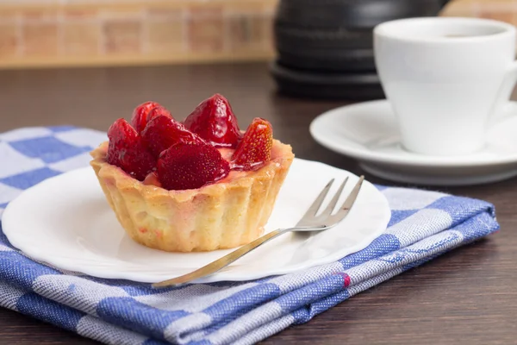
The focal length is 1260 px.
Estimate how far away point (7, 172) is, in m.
0.678
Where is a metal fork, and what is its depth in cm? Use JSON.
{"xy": [301, 226], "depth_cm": 56.0}
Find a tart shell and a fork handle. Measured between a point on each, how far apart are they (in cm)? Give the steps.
Tart shell: pixel (196, 207), depth ≈ 54.8 cm
Fork handle: pixel (221, 260), depth ≈ 51.0 cm
Offset across the image ≈ 2.4 cm
Depth offset = 54.8 − 51.0 = 3.8 cm
Total distance = √(offset across the image² + depth offset²) = √(2.4² + 3.8²) = 4.5 cm
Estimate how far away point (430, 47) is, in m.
0.672
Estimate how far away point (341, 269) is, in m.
0.524
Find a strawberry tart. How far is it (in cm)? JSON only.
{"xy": [190, 177], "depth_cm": 54.7}
